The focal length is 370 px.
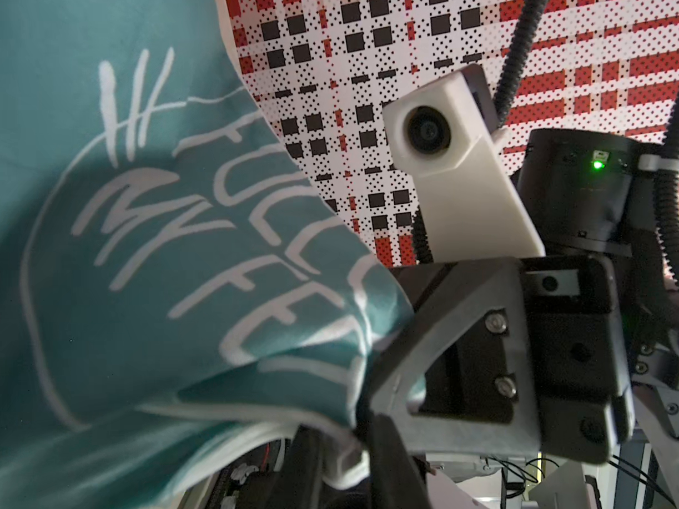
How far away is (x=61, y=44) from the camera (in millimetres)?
80

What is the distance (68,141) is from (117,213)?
20 millimetres

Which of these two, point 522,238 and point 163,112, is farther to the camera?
point 522,238

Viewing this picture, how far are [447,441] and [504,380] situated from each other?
0.035 m

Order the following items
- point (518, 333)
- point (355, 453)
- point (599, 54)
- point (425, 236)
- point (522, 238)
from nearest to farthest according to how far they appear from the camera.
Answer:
1. point (355, 453)
2. point (518, 333)
3. point (522, 238)
4. point (425, 236)
5. point (599, 54)

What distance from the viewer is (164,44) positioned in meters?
0.114

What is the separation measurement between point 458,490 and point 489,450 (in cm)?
20.1

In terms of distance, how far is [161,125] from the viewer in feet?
0.403

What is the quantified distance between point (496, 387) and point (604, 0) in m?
0.467

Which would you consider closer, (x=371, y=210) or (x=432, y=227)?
(x=432, y=227)

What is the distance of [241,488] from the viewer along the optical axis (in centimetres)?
29.1

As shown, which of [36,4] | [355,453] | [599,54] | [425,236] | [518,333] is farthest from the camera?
[599,54]

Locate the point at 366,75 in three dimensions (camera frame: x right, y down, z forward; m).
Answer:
(0.034, -0.209, 0.449)

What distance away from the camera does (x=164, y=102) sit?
12.2cm

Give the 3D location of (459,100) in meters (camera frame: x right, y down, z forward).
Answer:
(0.049, -0.058, 0.147)

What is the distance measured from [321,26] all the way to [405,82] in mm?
120

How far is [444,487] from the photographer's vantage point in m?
0.289

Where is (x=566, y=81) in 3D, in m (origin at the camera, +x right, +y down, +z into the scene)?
(0.272, -0.195, 0.433)

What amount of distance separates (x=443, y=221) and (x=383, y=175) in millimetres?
333

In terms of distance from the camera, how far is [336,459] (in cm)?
10.5

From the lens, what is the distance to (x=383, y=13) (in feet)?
1.378

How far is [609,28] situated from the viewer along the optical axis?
0.406 meters

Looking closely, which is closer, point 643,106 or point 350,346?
point 350,346
